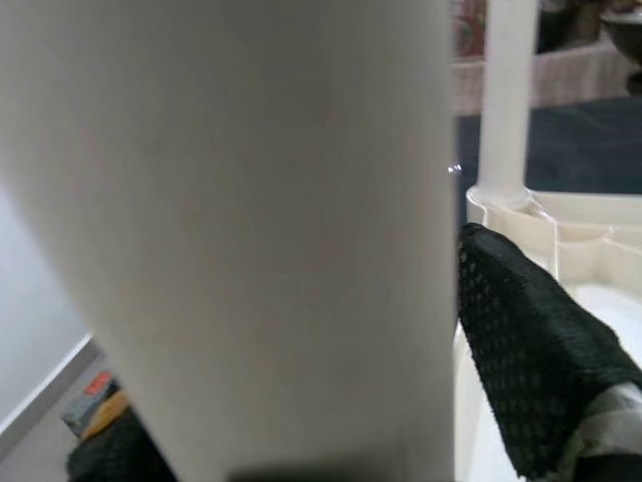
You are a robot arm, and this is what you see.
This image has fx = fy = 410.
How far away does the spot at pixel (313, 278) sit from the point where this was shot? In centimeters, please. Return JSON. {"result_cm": 5.1}
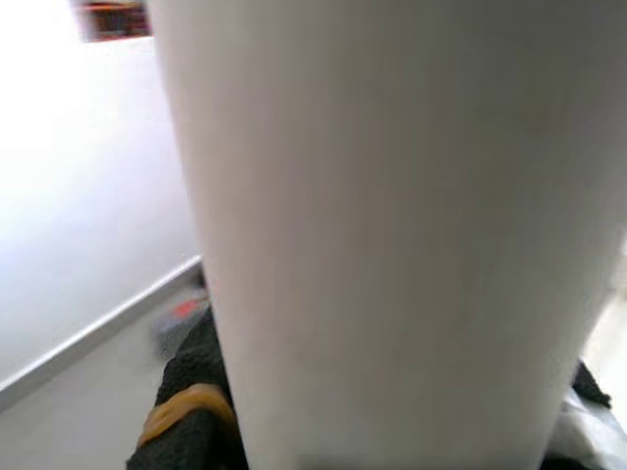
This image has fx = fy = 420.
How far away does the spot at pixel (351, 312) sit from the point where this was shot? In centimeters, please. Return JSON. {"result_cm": 4.4}
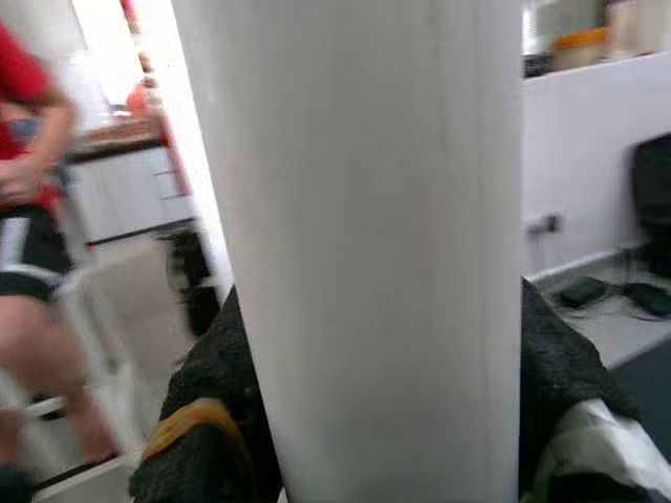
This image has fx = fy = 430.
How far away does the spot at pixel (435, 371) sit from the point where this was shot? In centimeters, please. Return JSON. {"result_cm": 5.2}
